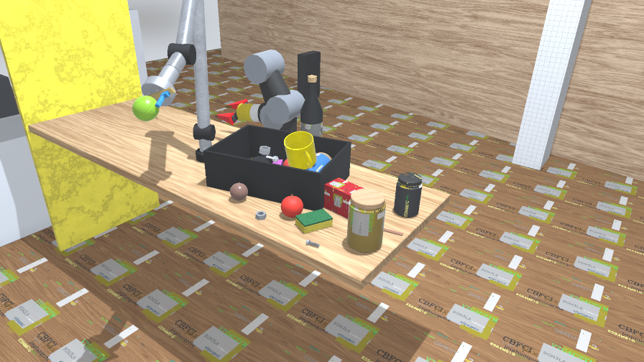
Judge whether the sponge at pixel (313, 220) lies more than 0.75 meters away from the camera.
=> yep
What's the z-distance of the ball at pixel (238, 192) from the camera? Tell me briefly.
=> 1.31 meters from the camera.
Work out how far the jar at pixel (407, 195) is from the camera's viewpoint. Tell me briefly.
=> Approximately 1.24 meters.
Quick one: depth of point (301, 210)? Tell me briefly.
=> Depth: 1.25 meters.
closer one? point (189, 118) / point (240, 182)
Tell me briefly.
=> Looks like point (240, 182).
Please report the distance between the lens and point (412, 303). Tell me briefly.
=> Close to 1.87 meters.
